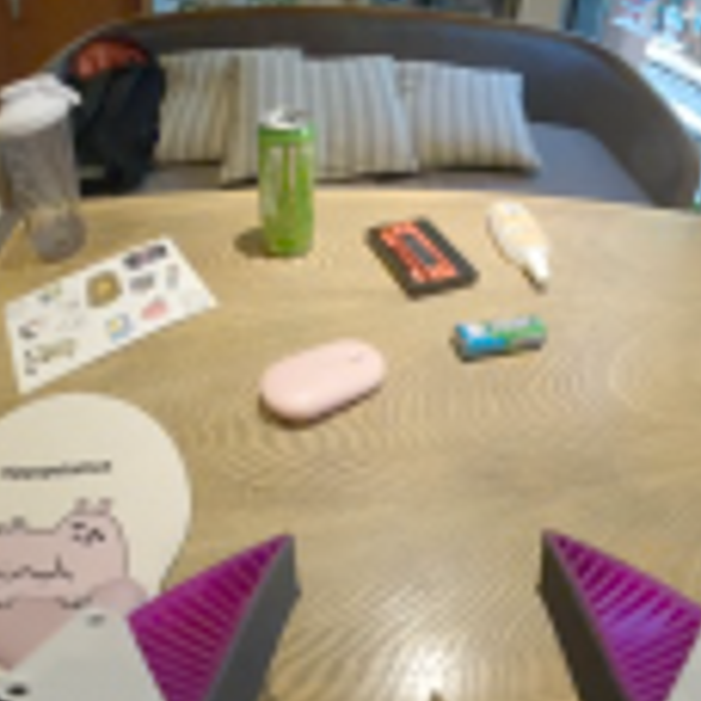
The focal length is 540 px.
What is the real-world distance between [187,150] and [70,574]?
3.795ft

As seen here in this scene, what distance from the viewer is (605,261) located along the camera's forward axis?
58.7cm

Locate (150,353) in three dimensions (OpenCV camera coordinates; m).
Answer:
(-0.180, 0.003, 0.462)

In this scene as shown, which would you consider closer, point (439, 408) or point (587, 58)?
point (439, 408)

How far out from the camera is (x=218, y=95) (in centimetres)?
128.0

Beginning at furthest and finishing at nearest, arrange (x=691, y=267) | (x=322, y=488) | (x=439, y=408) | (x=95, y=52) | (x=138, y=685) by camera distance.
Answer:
(x=95, y=52) → (x=691, y=267) → (x=439, y=408) → (x=322, y=488) → (x=138, y=685)

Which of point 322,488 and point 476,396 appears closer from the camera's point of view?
point 322,488

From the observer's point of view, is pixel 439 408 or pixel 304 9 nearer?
pixel 439 408

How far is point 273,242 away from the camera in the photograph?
55.7 centimetres

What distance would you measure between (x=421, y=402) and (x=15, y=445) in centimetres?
34.4

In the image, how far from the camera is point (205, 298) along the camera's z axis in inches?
20.26

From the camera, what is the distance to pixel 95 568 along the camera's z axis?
0.31m

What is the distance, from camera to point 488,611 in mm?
302

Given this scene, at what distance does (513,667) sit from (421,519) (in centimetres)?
12.1

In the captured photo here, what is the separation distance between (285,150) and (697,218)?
0.64 metres

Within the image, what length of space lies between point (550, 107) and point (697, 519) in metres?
1.40

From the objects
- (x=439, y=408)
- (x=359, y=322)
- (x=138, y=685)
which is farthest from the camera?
(x=359, y=322)

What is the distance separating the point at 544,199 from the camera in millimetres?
691

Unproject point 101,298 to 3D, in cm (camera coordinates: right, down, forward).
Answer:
(-26.0, -5.2, 51.6)

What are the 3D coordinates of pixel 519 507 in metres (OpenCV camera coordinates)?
(0.118, 0.112, 0.357)

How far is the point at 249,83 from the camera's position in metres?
1.23

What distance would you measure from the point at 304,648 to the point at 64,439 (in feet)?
0.81

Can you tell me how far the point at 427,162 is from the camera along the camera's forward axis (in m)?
1.21
